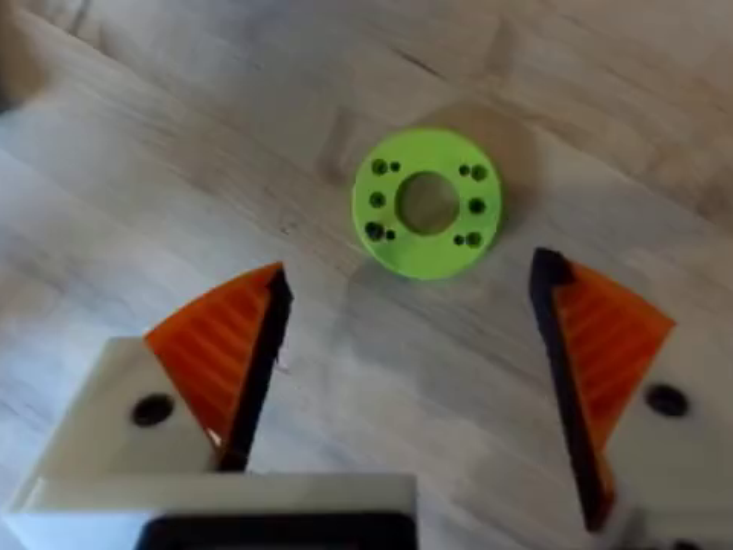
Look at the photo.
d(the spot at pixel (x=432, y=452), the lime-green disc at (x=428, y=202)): 15.6 cm.
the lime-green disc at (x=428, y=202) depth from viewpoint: 33.2 cm.
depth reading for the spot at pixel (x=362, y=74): 34.1 cm.
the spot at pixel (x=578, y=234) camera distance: 32.5 cm.
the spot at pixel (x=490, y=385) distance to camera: 34.0 cm.
